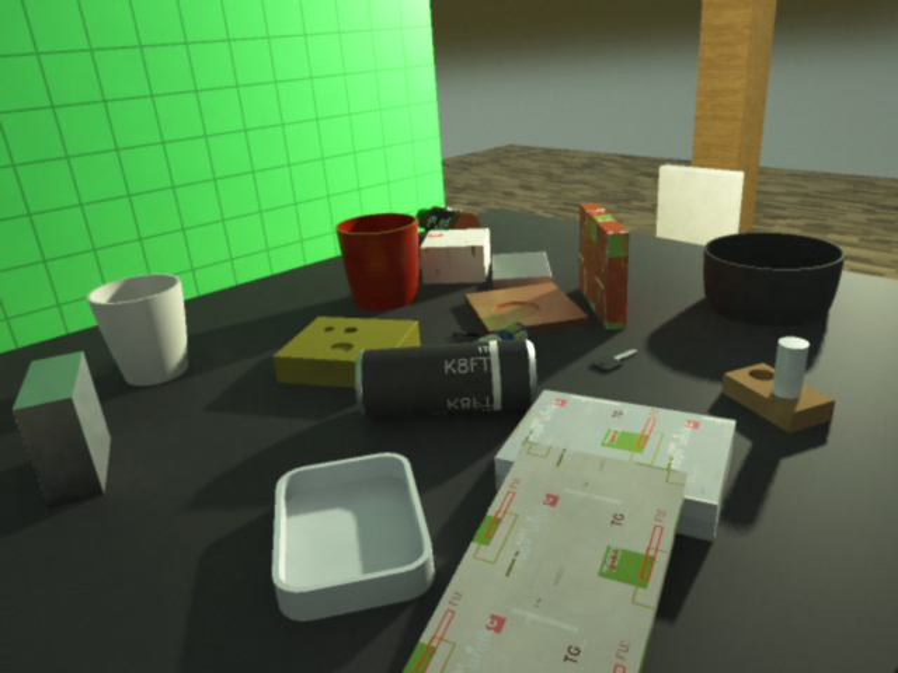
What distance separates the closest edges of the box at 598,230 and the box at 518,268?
~31 mm

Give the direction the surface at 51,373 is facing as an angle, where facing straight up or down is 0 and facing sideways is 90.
~0 degrees

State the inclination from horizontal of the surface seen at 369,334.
~0 degrees

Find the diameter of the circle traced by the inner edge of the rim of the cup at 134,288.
~72 mm

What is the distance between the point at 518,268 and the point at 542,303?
~112 mm

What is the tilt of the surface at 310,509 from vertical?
~90 degrees

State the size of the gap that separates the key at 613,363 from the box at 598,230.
~51 mm

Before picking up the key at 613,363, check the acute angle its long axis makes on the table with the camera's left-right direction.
~35 degrees

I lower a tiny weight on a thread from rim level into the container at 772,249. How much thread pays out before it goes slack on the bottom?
~55 mm

